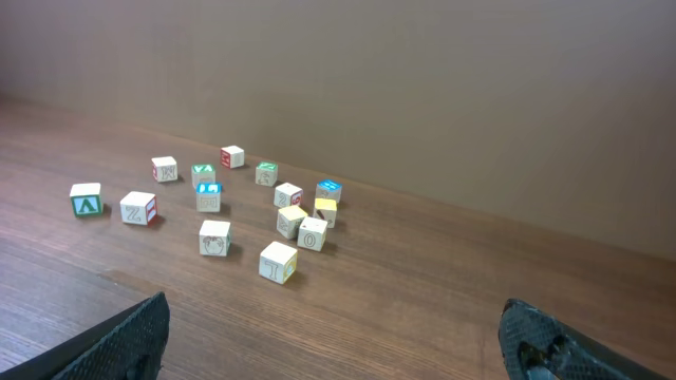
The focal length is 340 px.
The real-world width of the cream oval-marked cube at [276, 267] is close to 0.041 m.
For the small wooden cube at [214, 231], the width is 0.034 m.
